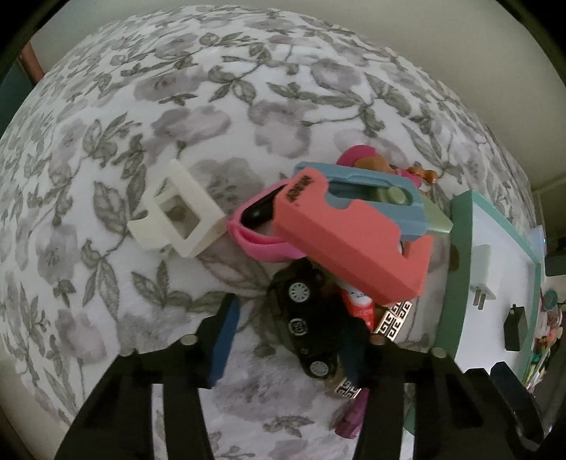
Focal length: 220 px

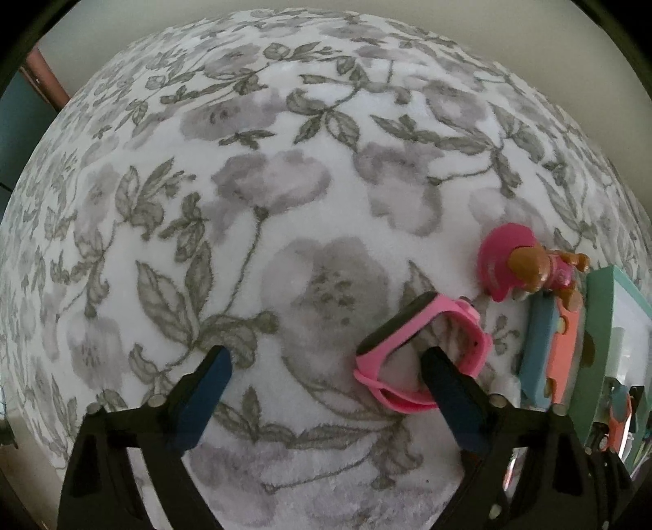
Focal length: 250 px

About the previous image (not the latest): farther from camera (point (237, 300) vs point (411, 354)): Point (237, 300).
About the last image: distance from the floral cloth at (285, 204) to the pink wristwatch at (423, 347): 10.2 cm.
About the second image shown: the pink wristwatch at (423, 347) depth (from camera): 11.3 cm.
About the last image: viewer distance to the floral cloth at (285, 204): 12.8 cm.
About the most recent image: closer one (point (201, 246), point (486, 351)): Point (486, 351).
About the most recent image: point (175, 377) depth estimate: 10.9 cm.
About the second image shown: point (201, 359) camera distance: 11.2 cm.
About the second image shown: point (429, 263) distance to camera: 12.2 cm.
